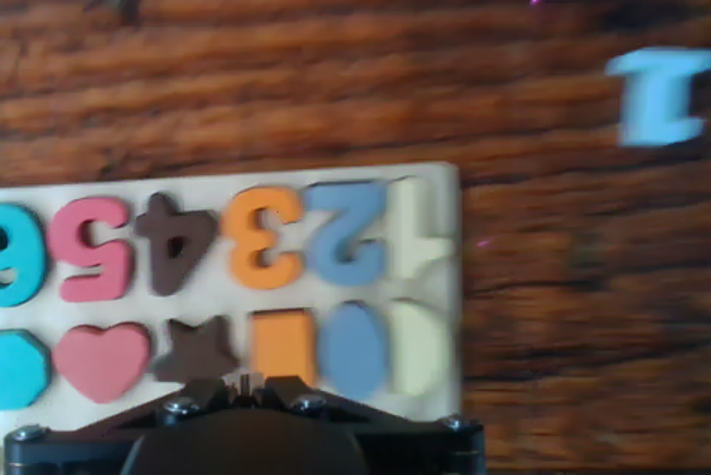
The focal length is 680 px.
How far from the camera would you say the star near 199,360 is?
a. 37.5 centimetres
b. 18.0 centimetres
a.
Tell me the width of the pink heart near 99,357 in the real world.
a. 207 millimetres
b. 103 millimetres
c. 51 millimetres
c.
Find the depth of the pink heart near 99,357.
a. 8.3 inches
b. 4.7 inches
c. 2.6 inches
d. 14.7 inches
d.
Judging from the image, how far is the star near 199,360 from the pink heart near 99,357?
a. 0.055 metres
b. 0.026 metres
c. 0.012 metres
a.
